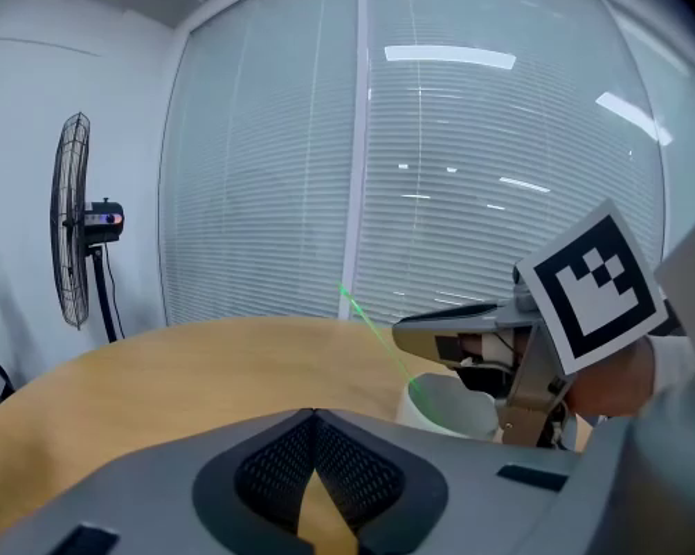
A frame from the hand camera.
How far from pixel x=201, y=134 is the cup seen at x=453, y=406, in m? Tell me briefly.
Taking depth into account, the cup seen at x=453, y=406 and pixel x=201, y=134 are 1.293 m apart.

